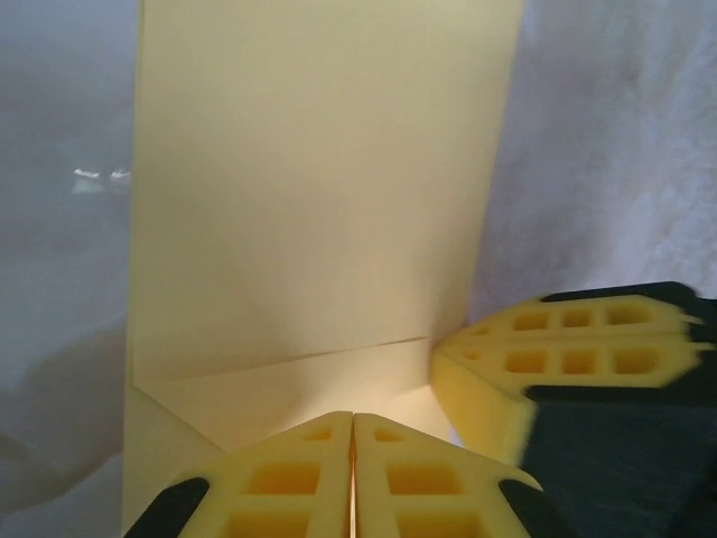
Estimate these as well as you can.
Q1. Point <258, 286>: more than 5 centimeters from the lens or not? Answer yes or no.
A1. yes

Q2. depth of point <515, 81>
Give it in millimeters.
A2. approximately 127 millimeters

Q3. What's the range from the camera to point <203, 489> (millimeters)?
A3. approximately 62 millimeters

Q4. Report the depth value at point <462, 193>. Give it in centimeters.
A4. approximately 12.3 centimeters

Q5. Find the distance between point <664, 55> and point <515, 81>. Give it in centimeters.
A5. approximately 12.1 centimeters

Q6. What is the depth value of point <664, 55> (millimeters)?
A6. approximately 194 millimeters

